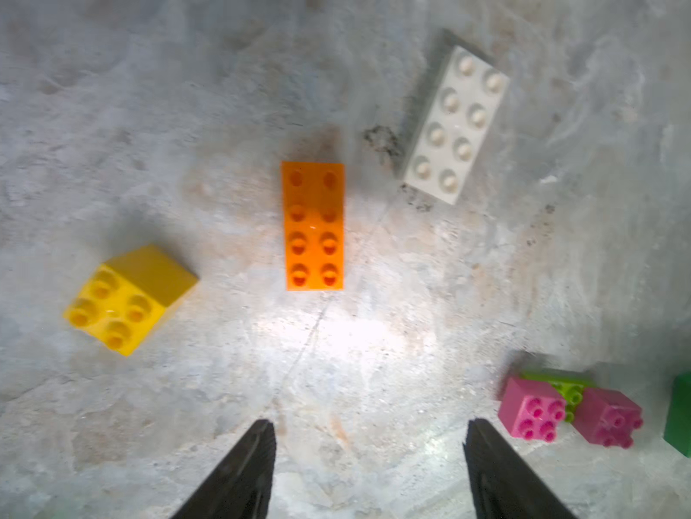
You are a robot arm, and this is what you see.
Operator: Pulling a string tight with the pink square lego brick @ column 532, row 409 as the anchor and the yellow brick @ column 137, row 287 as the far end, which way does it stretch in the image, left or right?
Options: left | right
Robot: left
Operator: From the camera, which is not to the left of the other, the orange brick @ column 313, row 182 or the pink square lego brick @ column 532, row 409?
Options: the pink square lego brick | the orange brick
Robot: the pink square lego brick
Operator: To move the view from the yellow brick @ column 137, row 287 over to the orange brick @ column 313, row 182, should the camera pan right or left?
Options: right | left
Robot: right
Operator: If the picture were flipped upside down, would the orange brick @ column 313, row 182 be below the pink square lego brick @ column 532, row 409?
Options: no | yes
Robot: yes
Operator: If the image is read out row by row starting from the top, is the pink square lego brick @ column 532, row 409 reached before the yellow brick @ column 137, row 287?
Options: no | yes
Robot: no
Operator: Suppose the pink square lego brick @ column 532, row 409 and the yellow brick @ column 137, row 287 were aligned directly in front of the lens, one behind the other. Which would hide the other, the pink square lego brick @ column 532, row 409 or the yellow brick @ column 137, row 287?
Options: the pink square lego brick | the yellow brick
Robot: the yellow brick
